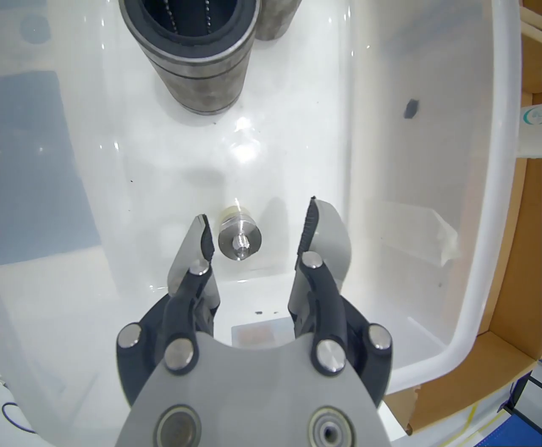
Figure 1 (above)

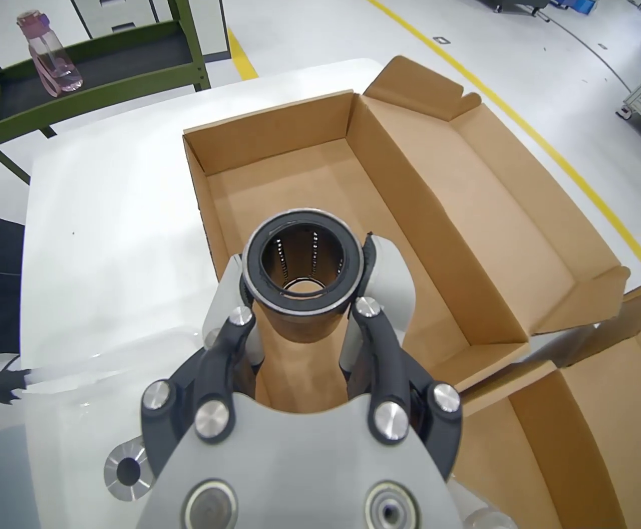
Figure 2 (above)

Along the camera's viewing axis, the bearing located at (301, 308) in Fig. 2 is 10 centimeters out.
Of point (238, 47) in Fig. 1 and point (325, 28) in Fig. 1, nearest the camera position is point (238, 47) in Fig. 1.
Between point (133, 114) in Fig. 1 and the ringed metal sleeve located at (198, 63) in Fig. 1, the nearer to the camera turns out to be the ringed metal sleeve located at (198, 63) in Fig. 1.
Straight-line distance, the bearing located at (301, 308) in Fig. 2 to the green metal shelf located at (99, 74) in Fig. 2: 106 centimeters.
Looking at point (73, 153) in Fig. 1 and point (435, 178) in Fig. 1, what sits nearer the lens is point (435, 178) in Fig. 1.
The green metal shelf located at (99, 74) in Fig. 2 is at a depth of 69 centimeters.
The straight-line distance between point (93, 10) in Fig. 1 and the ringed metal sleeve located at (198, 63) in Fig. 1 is 12 centimeters.
